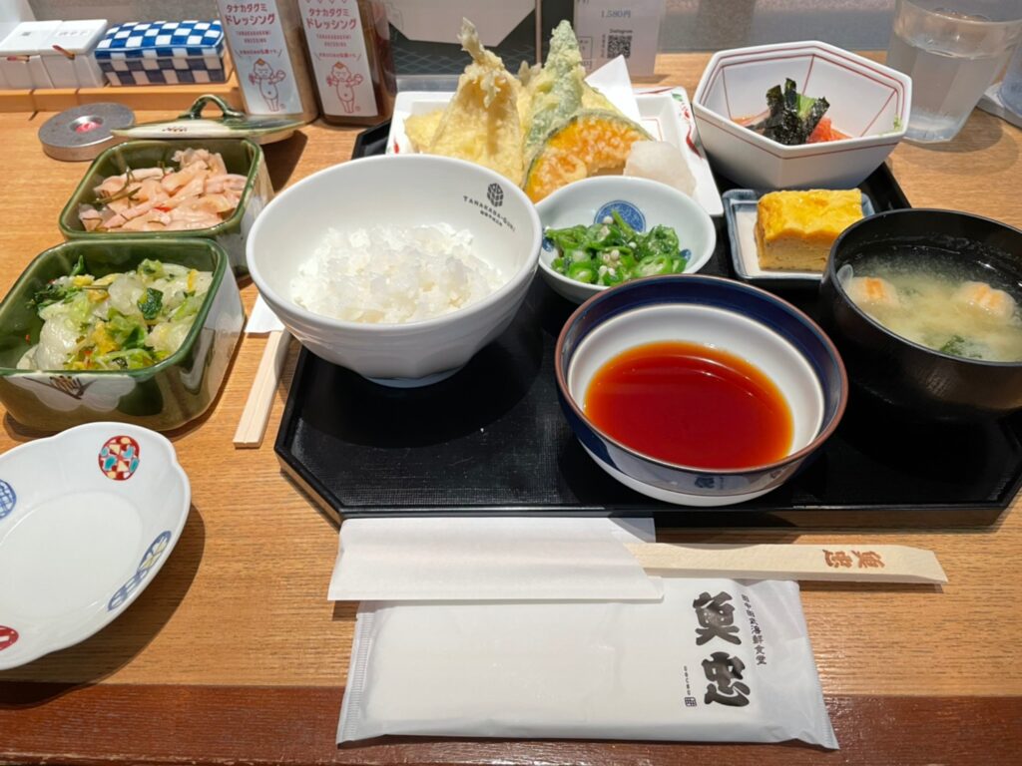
Operator: Is the small blue and white bowl located at (720, 330) nearer the camera than the white rectangular plate with tempura located at (653, 116), or is it the reverse?
Robot: The small blue and white bowl
Operator: For this image, determine the depth of the wooden chopsticks located at (792, 561).
Robot: 0.314 m
Operator: Camera-to-white paper napkin packet located at (591, 668) range?
Robot: 0.294 m
Operator: Given point (401, 475) and the green square bowl located at (164, 153), return the one farther from the camera.
Robot: The green square bowl located at (164, 153)
Operator: What distance is the hexagonal white bowl located at (814, 76) from the camera at?
Robot: 0.496 m
